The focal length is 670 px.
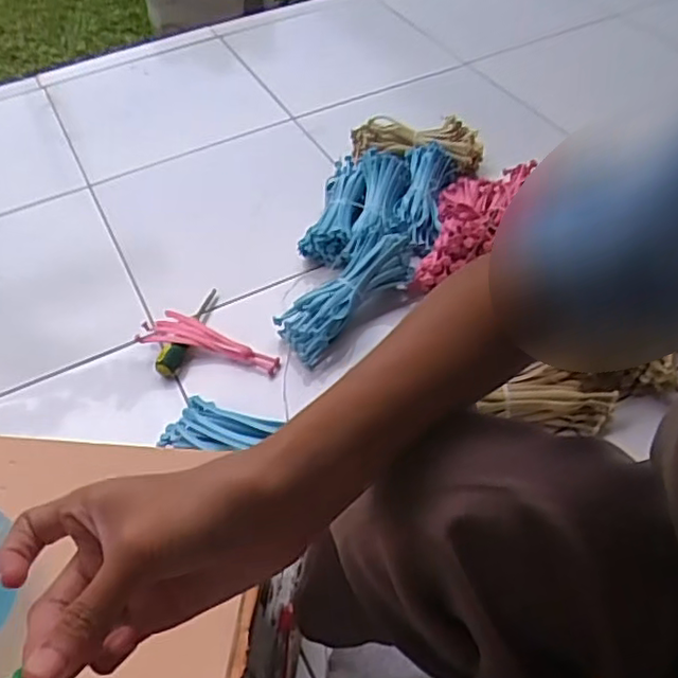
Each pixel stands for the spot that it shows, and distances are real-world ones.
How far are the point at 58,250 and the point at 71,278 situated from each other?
9.6 centimetres

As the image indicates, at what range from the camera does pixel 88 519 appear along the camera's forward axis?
26.1cm

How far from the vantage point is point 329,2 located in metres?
1.492

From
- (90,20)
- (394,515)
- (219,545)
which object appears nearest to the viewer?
(219,545)

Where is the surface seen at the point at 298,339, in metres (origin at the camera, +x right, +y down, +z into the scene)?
(-0.051, 0.001, 0.836)

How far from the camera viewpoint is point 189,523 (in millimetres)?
245

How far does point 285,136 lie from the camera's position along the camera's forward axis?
119.3 cm

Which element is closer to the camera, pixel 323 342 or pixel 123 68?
pixel 323 342

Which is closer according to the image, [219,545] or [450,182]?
[219,545]

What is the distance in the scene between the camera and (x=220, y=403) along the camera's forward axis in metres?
0.844

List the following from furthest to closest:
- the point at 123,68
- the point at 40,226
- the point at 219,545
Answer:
the point at 123,68 > the point at 40,226 > the point at 219,545

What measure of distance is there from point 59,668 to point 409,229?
2.585 feet

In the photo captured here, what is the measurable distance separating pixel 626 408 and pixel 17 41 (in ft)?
6.320

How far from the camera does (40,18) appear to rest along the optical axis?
2.000 metres

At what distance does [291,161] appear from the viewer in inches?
49.37

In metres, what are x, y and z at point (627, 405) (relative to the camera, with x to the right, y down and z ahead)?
(0.339, 0.078, 0.781)

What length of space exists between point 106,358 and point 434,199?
52.1 cm

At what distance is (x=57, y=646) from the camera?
0.742 feet

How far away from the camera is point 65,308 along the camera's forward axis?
1.399 m

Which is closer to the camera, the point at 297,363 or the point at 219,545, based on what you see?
the point at 219,545

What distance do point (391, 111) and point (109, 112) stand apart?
23.36 inches

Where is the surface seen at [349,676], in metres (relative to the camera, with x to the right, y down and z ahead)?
(0.009, 0.310, 0.612)

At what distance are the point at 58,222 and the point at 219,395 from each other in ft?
1.790
